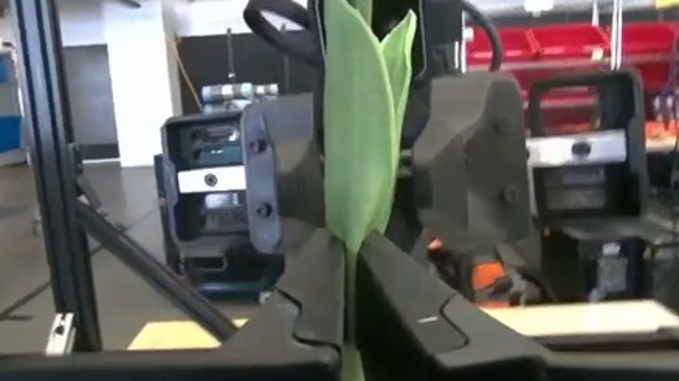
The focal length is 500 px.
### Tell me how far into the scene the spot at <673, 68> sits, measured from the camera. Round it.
That's 390 centimetres.

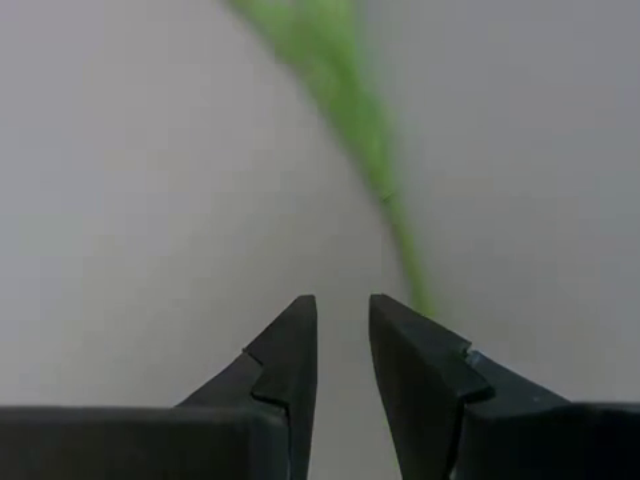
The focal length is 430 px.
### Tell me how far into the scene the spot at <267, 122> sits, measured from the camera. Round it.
That's 14 centimetres.

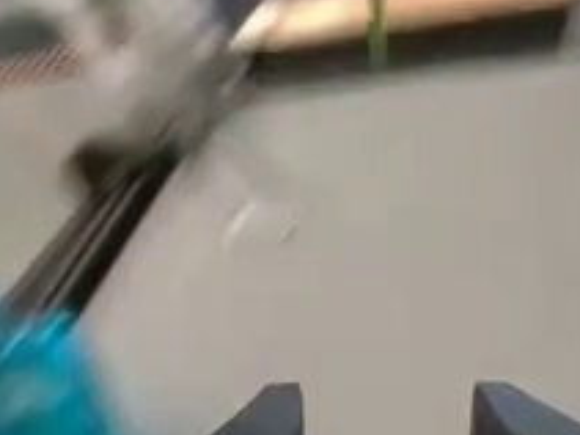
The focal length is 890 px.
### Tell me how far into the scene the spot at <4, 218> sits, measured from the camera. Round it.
That's 256 centimetres.

